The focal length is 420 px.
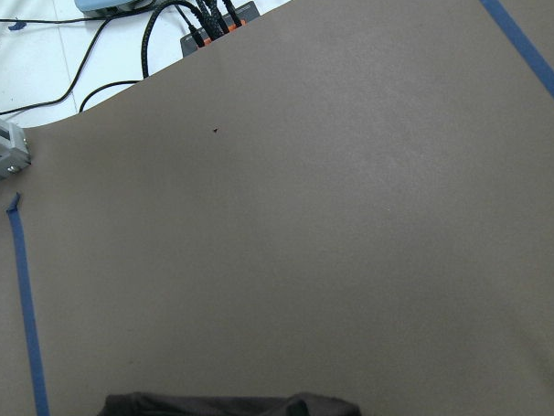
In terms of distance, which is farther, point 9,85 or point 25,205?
point 9,85

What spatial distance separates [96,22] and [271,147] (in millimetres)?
389

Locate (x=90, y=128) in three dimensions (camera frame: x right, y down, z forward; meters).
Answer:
(-0.159, -0.068, 0.358)

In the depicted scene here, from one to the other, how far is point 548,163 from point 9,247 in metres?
0.40

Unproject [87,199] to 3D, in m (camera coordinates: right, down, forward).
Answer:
(-0.152, -0.007, 0.337)

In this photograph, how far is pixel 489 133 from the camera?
27.0 centimetres

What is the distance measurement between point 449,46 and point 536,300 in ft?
0.58

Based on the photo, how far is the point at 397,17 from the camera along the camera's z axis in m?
0.31

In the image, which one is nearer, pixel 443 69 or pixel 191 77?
pixel 443 69

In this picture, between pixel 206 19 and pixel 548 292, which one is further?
pixel 206 19

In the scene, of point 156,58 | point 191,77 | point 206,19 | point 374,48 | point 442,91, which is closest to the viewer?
point 442,91

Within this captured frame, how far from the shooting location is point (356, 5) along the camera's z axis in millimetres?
325

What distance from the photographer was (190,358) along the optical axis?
0.28 metres

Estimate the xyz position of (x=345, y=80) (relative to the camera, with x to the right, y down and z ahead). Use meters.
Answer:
(0.050, -0.094, 0.309)

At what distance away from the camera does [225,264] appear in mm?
290

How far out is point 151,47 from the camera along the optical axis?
1.638ft

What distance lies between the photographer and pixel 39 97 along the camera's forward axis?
21.01 inches

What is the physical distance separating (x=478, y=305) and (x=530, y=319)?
0.088 ft

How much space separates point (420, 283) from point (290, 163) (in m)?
0.12

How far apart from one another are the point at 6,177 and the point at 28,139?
0.04 metres

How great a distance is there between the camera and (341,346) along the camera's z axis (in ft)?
0.84

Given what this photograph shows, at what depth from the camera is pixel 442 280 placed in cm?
25.2

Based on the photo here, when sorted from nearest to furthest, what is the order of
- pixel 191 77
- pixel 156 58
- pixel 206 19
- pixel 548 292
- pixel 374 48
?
pixel 548 292 → pixel 374 48 → pixel 191 77 → pixel 206 19 → pixel 156 58
